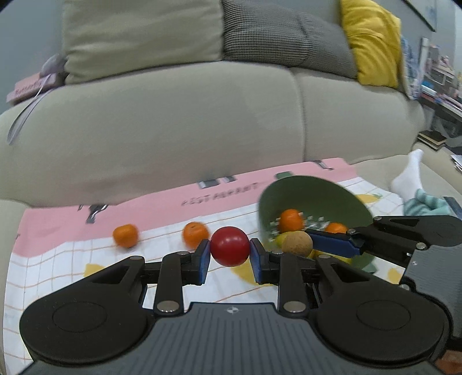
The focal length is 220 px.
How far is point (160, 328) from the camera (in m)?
0.050
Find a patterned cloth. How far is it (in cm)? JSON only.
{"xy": [58, 260], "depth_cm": 27.7}
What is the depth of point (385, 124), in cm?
66.5
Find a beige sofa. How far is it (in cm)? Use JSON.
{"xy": [173, 121], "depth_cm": 43.8}
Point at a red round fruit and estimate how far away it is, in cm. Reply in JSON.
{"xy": [229, 246], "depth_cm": 13.9}
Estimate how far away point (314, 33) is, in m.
0.487
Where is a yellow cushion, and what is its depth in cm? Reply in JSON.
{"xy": [372, 43], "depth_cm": 52.8}
